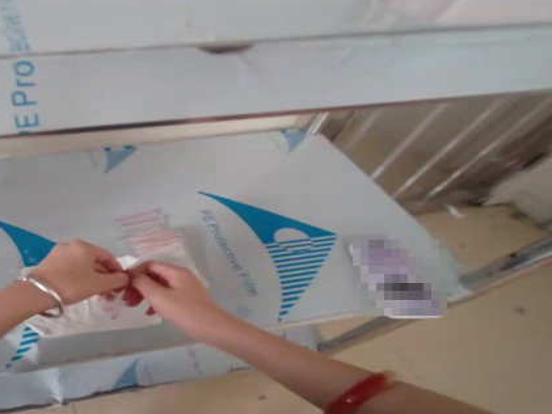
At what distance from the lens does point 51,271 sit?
0.299 metres

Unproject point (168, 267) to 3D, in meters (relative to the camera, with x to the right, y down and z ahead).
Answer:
(-0.092, 0.073, 0.386)

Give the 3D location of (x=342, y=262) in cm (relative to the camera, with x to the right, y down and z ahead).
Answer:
(9.0, 10.9, 68.6)

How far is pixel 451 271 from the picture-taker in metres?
0.724

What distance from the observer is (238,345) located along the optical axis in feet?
1.073

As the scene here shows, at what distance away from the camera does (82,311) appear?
48.3 cm

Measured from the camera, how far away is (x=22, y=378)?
699 millimetres

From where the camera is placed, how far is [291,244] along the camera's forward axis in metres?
0.682

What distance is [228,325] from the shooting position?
1.101 feet

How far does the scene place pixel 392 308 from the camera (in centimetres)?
64.9

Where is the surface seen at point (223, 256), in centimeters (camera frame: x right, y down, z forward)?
(-6.8, 9.4, 62.5)

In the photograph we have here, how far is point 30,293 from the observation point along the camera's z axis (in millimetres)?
269

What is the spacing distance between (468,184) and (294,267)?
1245mm

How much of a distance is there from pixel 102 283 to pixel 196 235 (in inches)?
12.70

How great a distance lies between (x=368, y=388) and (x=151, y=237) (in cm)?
37.6
